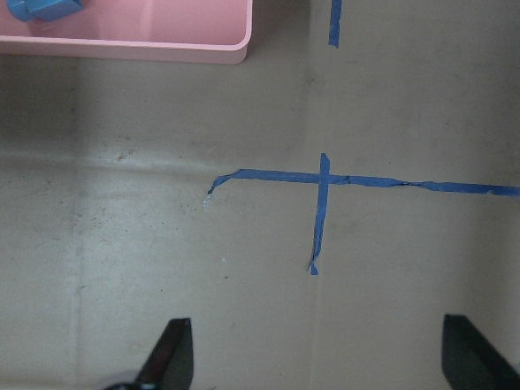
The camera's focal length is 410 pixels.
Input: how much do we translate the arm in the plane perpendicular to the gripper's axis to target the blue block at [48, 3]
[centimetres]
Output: Relative to where the gripper currently aims, the blue block at [48, 3] lies 22.3 cm left and 18.9 cm up.
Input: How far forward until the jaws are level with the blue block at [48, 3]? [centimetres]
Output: Depth-wise, along the approach, the blue block at [48, 3] lies in front of the fingers by 22.5 cm.
